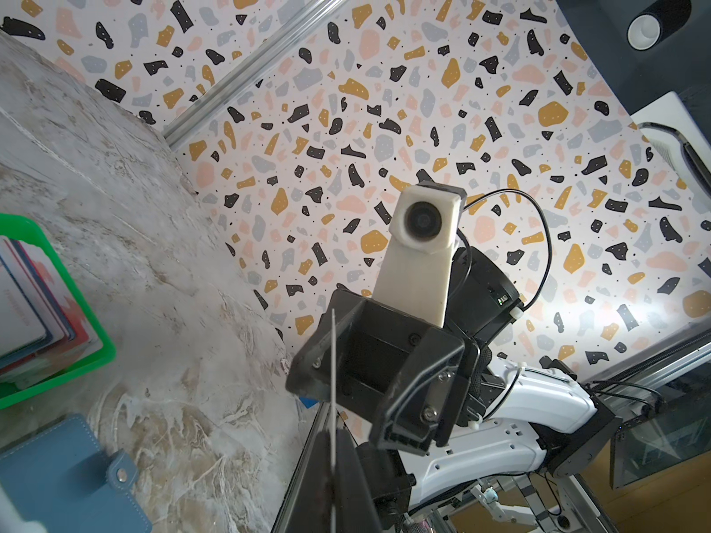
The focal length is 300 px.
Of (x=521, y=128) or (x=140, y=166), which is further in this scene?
(x=521, y=128)

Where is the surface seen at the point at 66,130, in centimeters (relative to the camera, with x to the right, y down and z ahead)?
(-39.5, -17.4, 38.4)

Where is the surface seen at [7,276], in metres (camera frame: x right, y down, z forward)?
(-0.234, 0.006, 0.182)

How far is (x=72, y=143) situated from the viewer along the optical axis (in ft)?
1.243

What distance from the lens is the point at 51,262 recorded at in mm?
222

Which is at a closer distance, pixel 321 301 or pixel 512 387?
pixel 512 387

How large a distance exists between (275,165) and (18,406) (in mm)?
640

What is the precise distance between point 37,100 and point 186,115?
360 mm

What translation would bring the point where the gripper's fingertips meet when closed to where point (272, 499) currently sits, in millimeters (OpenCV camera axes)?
(-97, 220, 266)

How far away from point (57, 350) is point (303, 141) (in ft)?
2.111

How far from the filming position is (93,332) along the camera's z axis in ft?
0.731

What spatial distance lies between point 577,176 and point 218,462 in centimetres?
84.7

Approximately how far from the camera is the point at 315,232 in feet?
2.414

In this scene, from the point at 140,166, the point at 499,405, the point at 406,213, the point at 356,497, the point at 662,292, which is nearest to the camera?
the point at 356,497

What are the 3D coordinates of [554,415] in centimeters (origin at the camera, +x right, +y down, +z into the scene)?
(24.0, 17.0, 37.8)

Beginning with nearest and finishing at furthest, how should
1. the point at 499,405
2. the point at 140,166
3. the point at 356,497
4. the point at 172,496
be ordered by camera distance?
the point at 356,497 < the point at 172,496 < the point at 499,405 < the point at 140,166

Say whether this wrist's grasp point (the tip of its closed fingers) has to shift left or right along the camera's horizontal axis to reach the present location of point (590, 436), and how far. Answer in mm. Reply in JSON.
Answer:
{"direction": "right", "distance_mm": 297}

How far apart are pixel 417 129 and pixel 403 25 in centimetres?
22.2

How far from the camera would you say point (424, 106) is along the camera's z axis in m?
0.728

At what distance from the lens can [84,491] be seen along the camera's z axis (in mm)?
190

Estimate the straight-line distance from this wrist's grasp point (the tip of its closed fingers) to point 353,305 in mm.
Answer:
84

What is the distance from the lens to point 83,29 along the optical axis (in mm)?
452

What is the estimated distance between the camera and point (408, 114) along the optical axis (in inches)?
28.68

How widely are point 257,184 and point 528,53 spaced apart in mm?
679

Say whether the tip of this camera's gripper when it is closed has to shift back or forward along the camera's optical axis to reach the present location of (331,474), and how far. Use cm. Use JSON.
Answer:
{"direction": "back", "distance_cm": 2.0}

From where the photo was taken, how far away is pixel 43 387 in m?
0.179

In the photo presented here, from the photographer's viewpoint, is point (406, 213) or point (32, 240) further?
point (32, 240)
